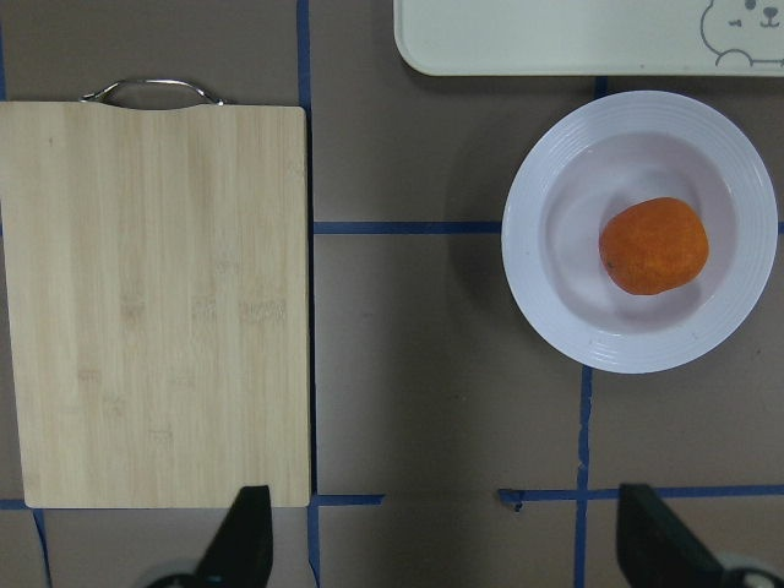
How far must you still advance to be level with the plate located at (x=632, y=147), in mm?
About 309 mm
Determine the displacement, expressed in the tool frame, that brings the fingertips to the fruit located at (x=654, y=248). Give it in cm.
Right: 17.3 cm, up: 6.4 cm, forward: 26.0 cm
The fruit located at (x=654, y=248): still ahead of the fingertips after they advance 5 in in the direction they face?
Yes
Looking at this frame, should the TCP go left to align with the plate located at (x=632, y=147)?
No
